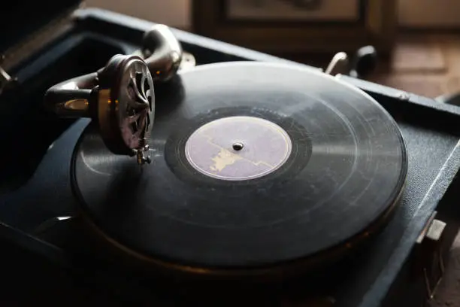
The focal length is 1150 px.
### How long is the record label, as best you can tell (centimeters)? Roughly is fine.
around 8 cm

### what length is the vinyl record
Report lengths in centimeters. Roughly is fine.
around 24 cm

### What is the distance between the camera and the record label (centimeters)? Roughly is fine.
around 88 cm

